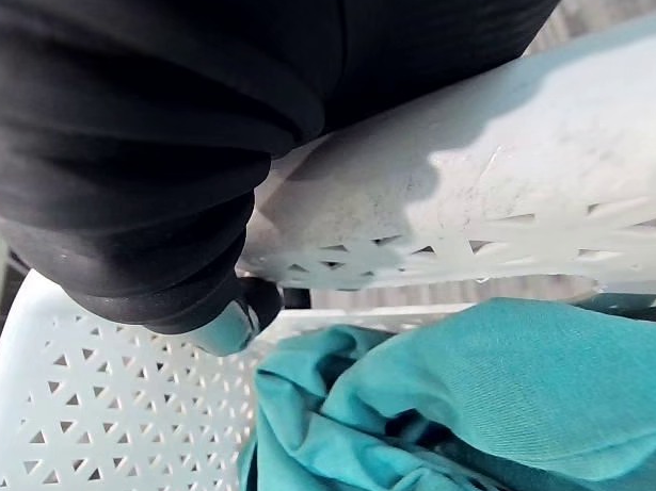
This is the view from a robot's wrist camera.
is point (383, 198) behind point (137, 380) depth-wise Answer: No
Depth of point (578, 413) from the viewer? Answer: About 8.8 cm from the camera.
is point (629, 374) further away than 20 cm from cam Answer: No
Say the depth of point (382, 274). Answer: It's roughly 9.6 cm from the lens.
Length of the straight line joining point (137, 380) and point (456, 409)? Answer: I get 14.0 cm.
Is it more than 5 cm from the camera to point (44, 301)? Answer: Yes
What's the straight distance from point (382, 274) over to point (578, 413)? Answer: ~6.5 cm
